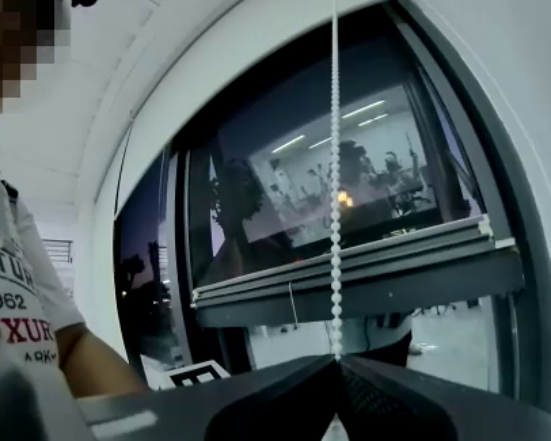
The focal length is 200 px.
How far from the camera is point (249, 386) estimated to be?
0.058m

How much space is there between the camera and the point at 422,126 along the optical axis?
0.314m

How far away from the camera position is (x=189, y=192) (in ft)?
2.513

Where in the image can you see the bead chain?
[335,187]

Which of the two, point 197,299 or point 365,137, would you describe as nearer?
point 365,137

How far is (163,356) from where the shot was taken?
4.457ft

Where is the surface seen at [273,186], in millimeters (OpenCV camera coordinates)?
(-6, -85, 529)

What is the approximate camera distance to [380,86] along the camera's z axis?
391 millimetres

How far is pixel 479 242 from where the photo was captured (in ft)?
0.679

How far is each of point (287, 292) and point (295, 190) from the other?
231 millimetres

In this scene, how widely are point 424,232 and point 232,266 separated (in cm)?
47.6

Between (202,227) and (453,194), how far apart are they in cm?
67.9

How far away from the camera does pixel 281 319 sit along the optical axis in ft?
1.392

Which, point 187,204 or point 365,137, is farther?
point 187,204

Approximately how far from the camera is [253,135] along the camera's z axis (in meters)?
0.621

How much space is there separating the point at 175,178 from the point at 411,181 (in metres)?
0.749

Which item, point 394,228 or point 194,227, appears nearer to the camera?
point 394,228

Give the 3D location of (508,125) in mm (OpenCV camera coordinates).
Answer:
(325, -170, 174)
